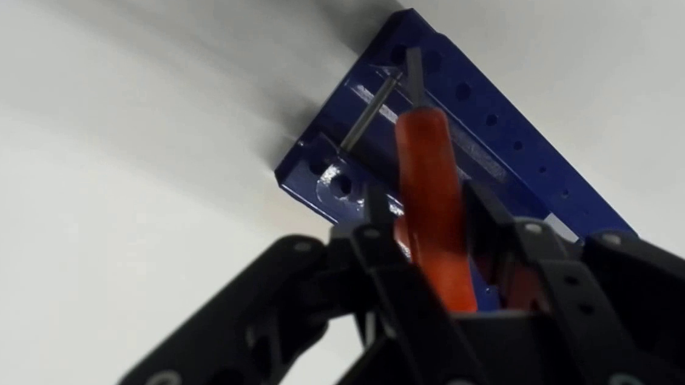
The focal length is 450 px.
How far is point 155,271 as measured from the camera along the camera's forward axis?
30.4 centimetres

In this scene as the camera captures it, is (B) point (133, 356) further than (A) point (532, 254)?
Yes

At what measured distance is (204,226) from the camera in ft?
0.996

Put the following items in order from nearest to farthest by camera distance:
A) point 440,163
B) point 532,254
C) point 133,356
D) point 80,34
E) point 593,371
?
point 593,371 < point 532,254 < point 440,163 < point 80,34 < point 133,356

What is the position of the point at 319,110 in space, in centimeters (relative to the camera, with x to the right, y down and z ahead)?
(-1.5, -5.3, 29.1)

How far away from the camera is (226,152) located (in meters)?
0.296

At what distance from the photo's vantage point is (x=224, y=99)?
289 mm

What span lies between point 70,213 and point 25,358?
10.6cm

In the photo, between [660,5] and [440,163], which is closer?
[440,163]

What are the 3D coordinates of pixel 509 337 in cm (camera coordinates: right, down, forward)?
(3.5, 3.1, 9.3)

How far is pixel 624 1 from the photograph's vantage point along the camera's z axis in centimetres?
32.0

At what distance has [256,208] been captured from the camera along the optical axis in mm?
307

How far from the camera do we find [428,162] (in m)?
0.164

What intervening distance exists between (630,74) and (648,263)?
0.927 feet

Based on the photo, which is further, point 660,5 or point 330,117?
point 660,5

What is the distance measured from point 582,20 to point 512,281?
27.0cm

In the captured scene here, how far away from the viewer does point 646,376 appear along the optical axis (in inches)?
2.87

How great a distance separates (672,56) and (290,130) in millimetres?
300

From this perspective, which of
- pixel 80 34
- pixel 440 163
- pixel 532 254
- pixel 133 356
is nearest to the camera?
pixel 532 254

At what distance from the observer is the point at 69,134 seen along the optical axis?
0.913 ft

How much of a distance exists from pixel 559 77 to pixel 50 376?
0.416 metres

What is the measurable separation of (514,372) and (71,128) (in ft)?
0.938

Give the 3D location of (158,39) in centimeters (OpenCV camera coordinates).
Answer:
(-11.1, -9.3, 27.6)
